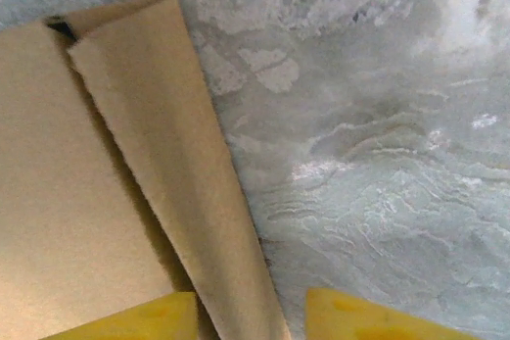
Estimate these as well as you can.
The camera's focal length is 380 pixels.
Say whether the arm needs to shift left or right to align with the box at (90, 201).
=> Left.
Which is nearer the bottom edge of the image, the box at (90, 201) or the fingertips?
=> The fingertips.
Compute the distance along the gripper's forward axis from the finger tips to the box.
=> ~0.6 centimeters.
